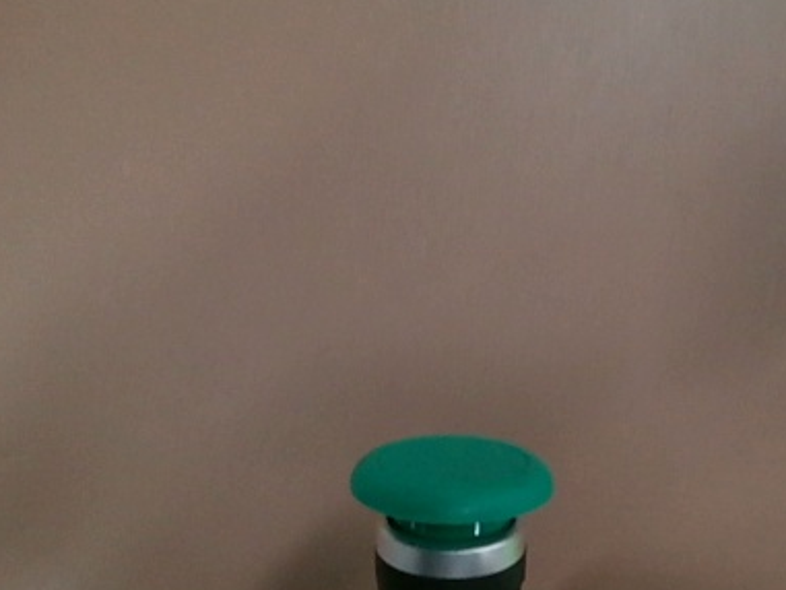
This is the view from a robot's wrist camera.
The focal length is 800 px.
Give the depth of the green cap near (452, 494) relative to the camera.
The distance from the camera to the green cap near (452, 494) is 0.147m.
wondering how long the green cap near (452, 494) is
The true length of the green cap near (452, 494), not its pixel size, is 0.038m.
